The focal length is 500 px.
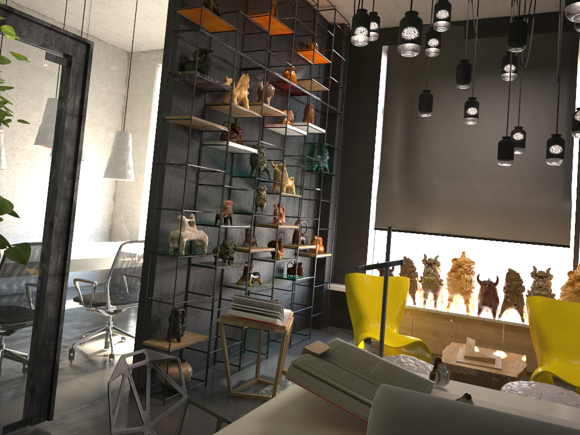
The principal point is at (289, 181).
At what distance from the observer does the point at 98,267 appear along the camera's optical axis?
3390 mm

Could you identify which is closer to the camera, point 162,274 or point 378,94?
point 162,274

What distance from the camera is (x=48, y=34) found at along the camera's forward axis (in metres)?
2.97

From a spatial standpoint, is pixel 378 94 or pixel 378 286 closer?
pixel 378 286

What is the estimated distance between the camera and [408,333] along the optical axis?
5.47 metres

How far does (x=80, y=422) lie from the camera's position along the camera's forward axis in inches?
126

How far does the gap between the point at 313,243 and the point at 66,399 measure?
11.0 feet

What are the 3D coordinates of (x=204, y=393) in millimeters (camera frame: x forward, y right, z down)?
(3852, -655, 1631)

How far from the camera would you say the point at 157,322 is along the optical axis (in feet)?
12.6

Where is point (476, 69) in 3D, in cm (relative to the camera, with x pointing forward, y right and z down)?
(600, 223, -134)

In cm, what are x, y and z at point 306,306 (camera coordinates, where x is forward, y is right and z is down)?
(628, 20, 157)

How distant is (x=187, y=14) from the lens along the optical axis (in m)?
3.91

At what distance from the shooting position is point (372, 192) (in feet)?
21.2

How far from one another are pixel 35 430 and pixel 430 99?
3.82 meters

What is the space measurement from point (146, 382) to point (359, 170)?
4.83 meters

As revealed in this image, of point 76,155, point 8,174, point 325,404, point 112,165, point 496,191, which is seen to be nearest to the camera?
point 325,404

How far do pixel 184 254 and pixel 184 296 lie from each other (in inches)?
21.5

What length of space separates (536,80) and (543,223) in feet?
5.30

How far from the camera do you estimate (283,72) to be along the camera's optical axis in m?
5.34

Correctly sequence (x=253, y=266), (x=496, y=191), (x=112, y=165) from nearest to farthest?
1. (x=112, y=165)
2. (x=253, y=266)
3. (x=496, y=191)

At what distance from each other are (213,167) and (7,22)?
79.3 inches

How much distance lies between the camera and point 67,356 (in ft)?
10.5

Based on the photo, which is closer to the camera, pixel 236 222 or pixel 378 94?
pixel 236 222
